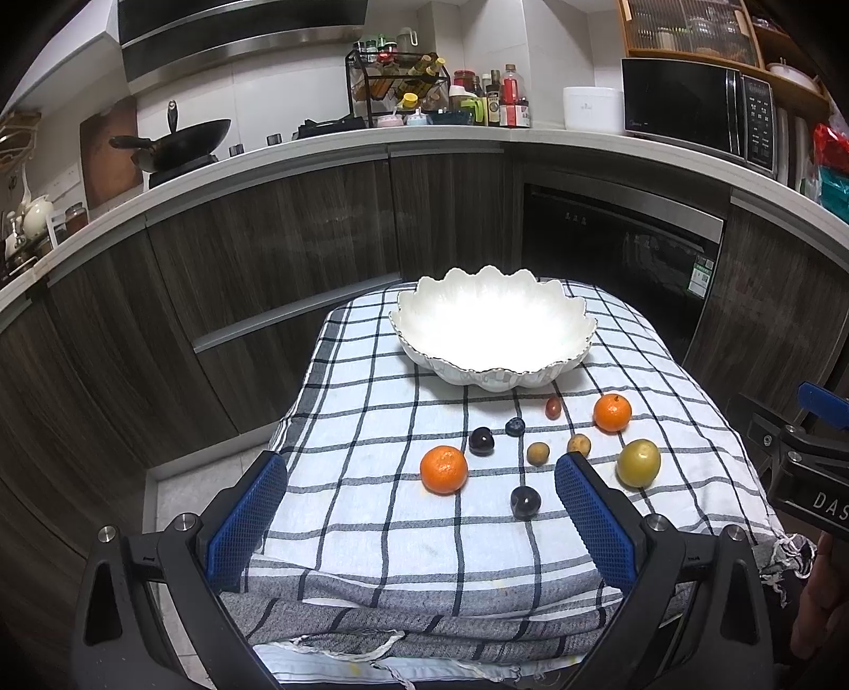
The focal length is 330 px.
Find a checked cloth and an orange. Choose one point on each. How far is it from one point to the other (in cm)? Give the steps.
Checked cloth: pixel (364, 561), depth ≈ 23.5 cm
Orange: pixel (443, 468), depth ≈ 27.6 cm
Difference in the image plane ≈ 10.1 cm
Depth difference = 27.6 - 23.5 = 4.1 cm
Distance = √(difference in the image plane² + depth difference²) = √(10.1² + 4.1²) = 10.9 cm
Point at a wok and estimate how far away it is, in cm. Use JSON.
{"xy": [192, 142], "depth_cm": 54.5}
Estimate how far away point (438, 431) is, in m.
0.353
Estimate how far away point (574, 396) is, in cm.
37.6
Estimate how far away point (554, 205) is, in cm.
75.0
